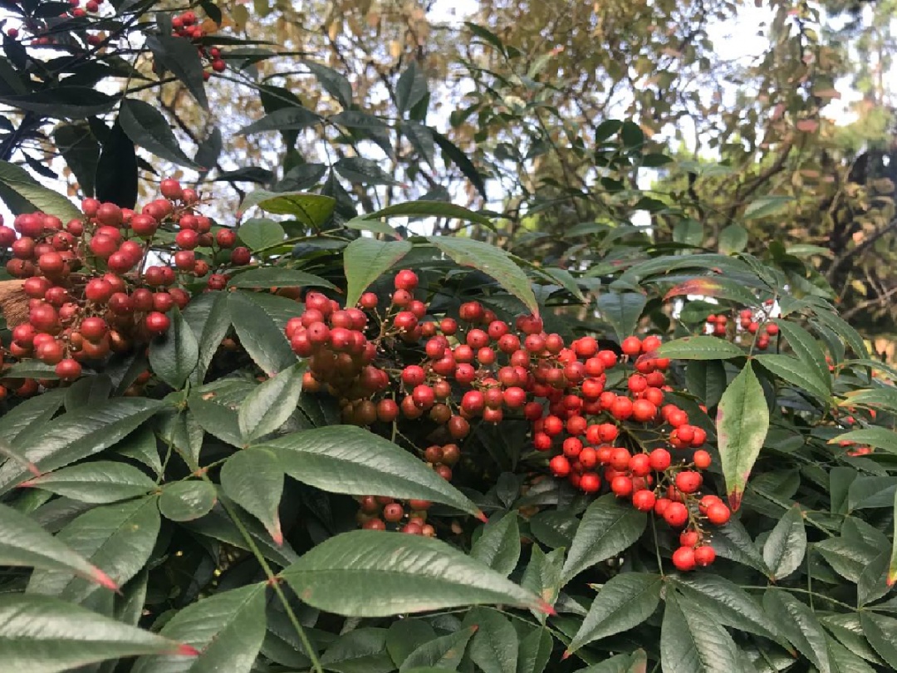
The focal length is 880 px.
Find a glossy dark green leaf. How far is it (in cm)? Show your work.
Pixel: (397, 577)
Edges: (284, 570), (542, 602)
Size in pixels = sqrt((542 - 284)**2 + (602 - 570)**2) = 260 px
Real size ~ 7.0 cm
Depth = focal length * real size / size in pixels = 880 * 7.0 / 260 = 23.7 cm
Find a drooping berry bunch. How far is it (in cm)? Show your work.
Pixel: (508, 388)
Edges: (290, 323), (727, 509)
Size in pixels = sqrt((727 - 290)**2 + (509 - 323)**2) = 475 px
Real size ~ 18.3 cm
Depth = focal length * real size / size in pixels = 880 * 18.3 / 475 = 33.9 cm
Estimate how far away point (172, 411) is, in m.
0.30
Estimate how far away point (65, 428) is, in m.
0.28
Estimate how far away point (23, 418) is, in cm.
30.3
